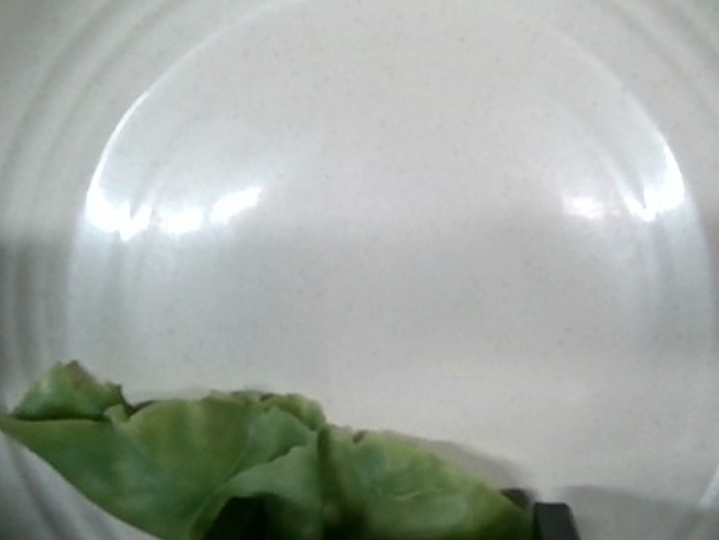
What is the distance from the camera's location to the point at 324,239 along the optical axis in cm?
16.2

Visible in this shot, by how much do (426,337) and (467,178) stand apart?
35mm

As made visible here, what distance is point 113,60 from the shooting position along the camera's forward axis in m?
0.16

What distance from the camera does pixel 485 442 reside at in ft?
0.53

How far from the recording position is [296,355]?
16.4 centimetres

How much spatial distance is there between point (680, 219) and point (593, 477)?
0.06m

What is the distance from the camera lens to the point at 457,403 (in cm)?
16.1

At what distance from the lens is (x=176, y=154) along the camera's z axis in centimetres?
16.4

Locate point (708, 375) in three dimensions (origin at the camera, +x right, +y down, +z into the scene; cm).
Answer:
(7.2, 2.2, 15.2)

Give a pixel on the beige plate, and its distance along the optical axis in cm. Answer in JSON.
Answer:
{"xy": [402, 148], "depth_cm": 15.9}

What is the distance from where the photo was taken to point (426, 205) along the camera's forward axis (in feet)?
0.52

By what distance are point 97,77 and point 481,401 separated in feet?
0.34

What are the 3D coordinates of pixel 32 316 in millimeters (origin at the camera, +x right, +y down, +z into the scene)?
(-67, 10, 166)

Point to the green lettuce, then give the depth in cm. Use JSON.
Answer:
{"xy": [341, 523], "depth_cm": 15.1}

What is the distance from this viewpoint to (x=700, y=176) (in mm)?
148

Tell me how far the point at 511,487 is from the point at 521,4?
0.10 m
